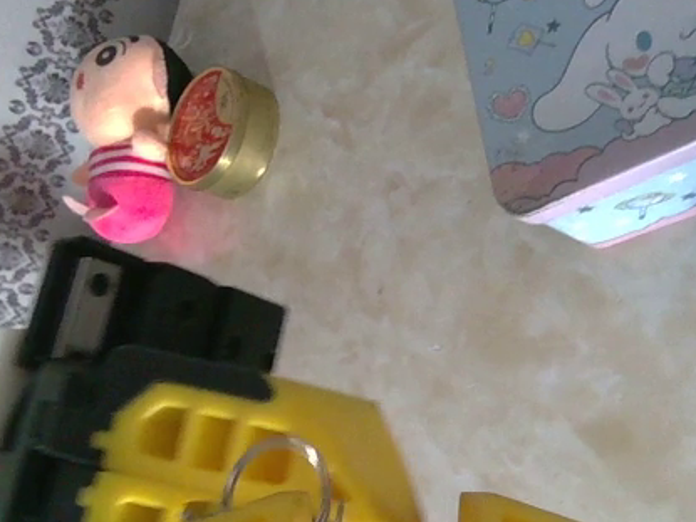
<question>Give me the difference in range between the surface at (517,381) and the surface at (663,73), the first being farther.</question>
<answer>9.9 centimetres behind.</answer>
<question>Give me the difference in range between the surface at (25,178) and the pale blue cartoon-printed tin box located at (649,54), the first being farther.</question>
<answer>45.8 centimetres behind.</answer>
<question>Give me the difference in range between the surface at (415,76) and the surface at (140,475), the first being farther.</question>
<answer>29.1 centimetres behind.</answer>
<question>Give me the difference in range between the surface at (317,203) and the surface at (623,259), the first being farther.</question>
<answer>16.4 centimetres behind.</answer>
